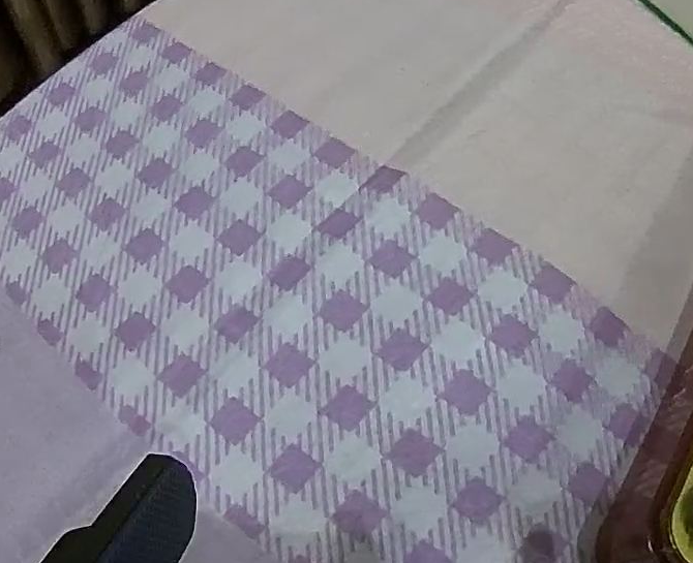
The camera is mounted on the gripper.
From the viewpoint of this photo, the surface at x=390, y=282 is 0.226m away.
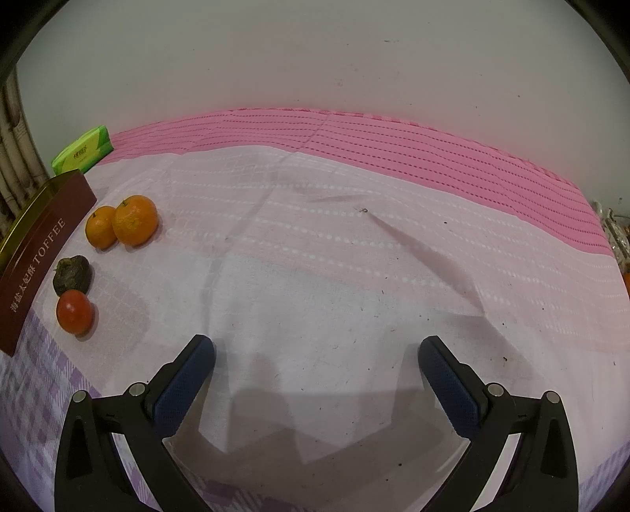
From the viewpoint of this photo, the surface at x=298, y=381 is 0.101m away.
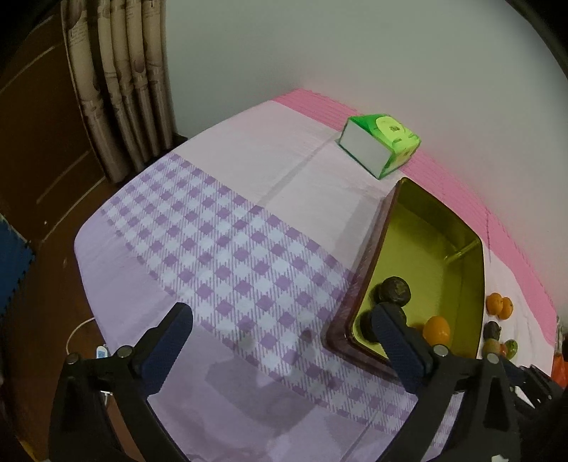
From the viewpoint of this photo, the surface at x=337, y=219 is 0.263m away.
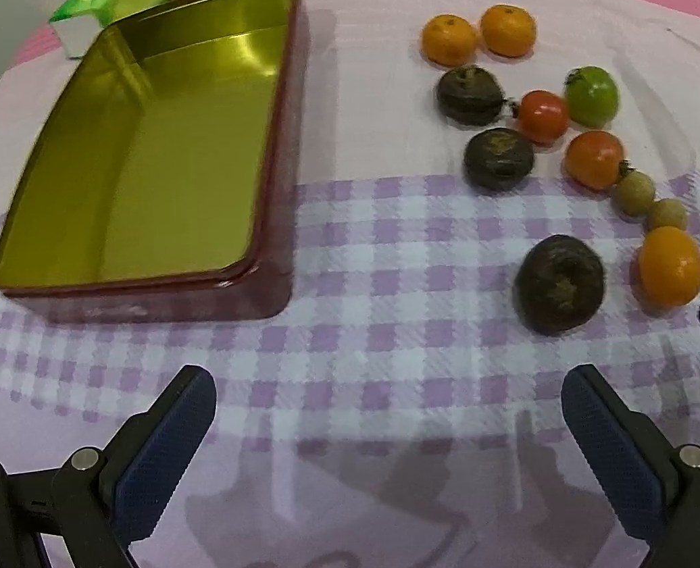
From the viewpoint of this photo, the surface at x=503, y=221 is 0.199m away.
